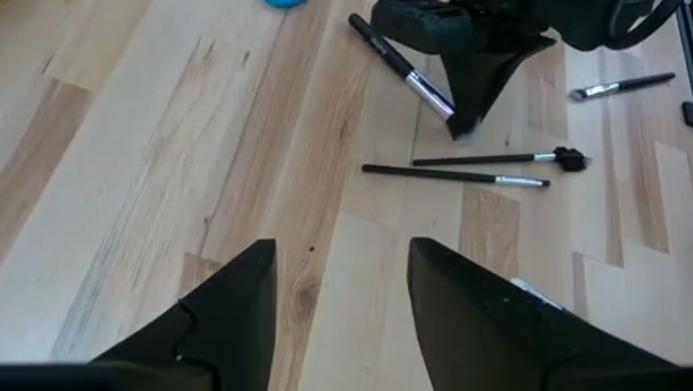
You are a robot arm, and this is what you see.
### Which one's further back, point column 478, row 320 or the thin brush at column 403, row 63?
The thin brush at column 403, row 63 is deeper.

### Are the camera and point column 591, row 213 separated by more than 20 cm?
Yes

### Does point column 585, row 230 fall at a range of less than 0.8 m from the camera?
Yes

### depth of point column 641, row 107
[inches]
Estimated at 19.2 in.

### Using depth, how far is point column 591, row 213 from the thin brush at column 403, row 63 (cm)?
18.6 cm

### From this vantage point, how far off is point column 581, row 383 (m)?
The camera is 0.055 m from point column 581, row 383.

